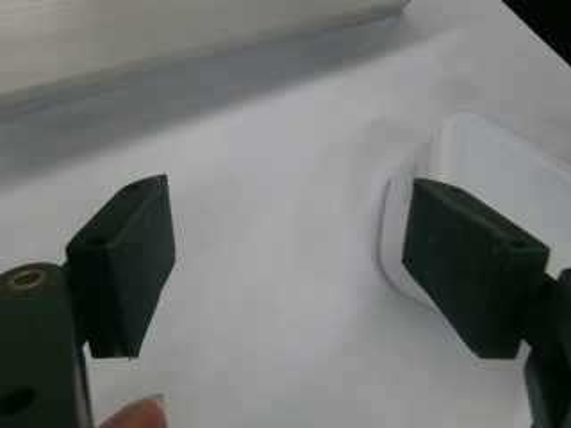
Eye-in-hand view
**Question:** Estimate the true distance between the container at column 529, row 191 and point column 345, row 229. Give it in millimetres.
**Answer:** 107 mm or so.

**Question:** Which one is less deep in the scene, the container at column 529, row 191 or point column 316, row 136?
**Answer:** The nearer one is the container at column 529, row 191.

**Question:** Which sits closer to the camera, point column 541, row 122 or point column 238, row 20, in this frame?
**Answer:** Pretty sure it's point column 238, row 20.

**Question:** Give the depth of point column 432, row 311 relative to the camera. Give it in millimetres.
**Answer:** 248 mm, roughly.

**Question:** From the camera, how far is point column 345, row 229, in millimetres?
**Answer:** The depth is 251 mm.

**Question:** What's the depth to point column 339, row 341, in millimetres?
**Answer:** The depth is 214 mm.

